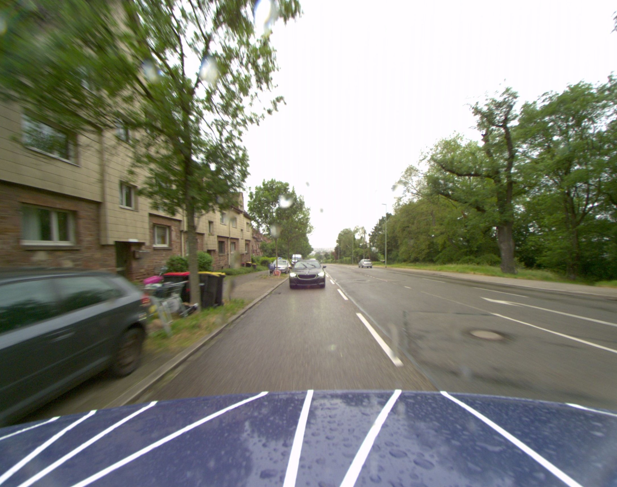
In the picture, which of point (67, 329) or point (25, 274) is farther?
point (25, 274)

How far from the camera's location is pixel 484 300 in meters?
8.68

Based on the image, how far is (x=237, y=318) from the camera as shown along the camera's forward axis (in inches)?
280

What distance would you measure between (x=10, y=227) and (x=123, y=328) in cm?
681

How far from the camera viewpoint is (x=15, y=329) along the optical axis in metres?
2.39

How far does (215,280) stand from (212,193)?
2.52 meters

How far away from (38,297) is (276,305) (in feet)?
23.2

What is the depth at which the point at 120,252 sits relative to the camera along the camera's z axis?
39.7ft

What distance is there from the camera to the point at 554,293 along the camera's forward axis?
35.3 feet

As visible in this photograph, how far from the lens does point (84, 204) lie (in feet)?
30.7

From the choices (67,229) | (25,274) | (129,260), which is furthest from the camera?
(129,260)

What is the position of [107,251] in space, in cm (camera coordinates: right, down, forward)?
(-789, 33, 1026)

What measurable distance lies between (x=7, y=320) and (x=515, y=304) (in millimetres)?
10860

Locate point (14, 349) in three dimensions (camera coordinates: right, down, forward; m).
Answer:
(-2.47, 0.89, 2.15)

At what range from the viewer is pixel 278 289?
46.4ft

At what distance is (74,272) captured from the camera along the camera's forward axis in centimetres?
877

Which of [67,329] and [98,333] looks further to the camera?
[98,333]

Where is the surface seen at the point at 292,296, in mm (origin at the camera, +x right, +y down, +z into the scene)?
(-695, 2356, 11398)

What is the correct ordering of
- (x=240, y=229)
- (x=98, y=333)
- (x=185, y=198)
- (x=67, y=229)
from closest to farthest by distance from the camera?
(x=98, y=333) → (x=185, y=198) → (x=67, y=229) → (x=240, y=229)

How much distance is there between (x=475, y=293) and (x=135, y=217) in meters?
14.8

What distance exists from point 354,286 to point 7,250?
12.3 m

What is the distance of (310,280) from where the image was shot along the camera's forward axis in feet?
42.0

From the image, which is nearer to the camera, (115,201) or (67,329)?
(67,329)
